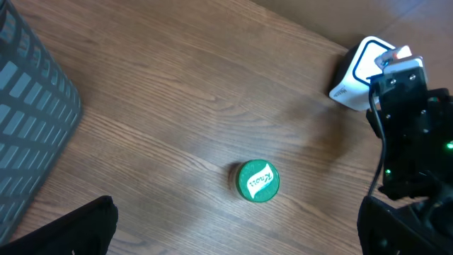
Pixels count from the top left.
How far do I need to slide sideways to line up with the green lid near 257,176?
Approximately 0.046 metres right.
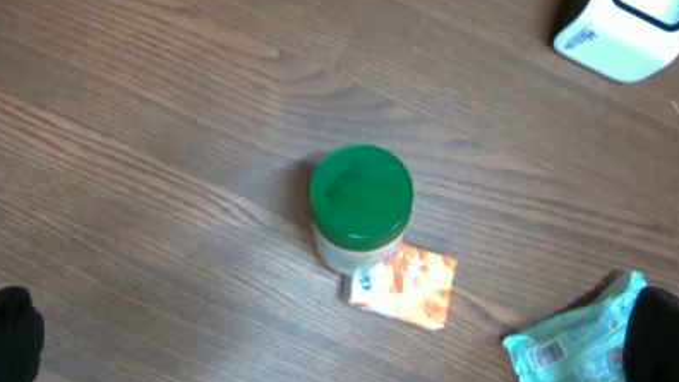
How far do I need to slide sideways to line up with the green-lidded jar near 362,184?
Approximately 0.034 metres right.
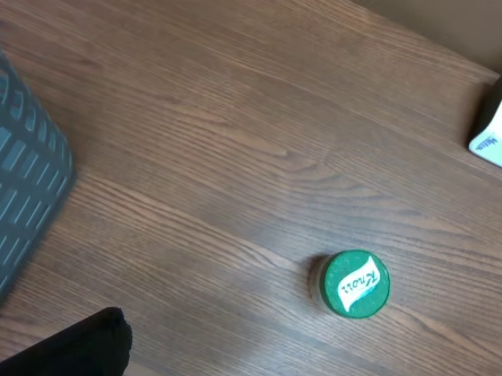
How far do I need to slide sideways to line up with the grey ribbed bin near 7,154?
Approximately 0.212 metres left.
